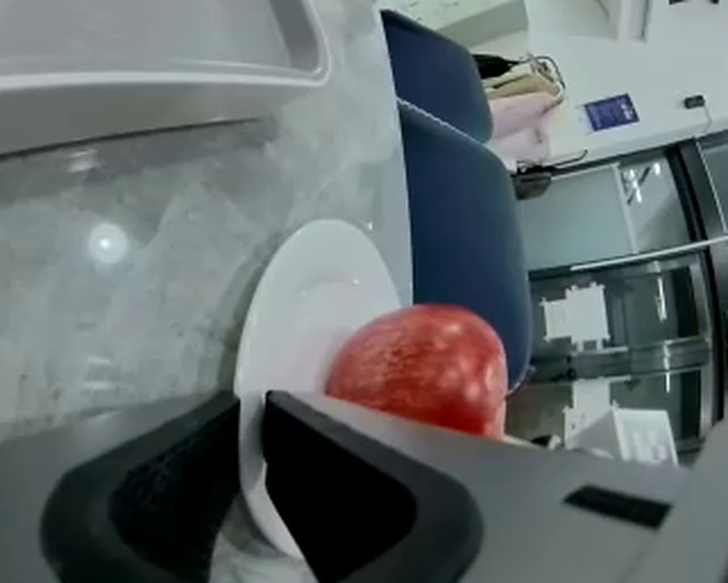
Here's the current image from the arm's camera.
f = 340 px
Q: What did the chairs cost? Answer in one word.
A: Unknown
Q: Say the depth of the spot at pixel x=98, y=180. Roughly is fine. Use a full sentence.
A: The z-distance from the camera to the spot at pixel x=98, y=180 is 3 inches.
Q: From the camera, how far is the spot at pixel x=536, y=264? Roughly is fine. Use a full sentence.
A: Along the camera's viewing axis, the spot at pixel x=536, y=264 is 128 inches out.
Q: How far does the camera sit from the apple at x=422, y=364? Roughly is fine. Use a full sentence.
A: Relative to the camera, the apple at x=422, y=364 sits at a depth of 5 inches.
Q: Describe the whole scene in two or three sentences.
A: A gripper with dark fingertips is at a grey table, where a white plate with a round red fruit on it is near its jaws. A pale tray sits on the table, and dark blue chairs stand along the table's edge. The room behind has white walls, a small purple sign and glass panels with dark frames.
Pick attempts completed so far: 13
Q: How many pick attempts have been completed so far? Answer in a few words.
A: 13 pick attempts
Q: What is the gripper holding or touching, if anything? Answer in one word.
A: Plate
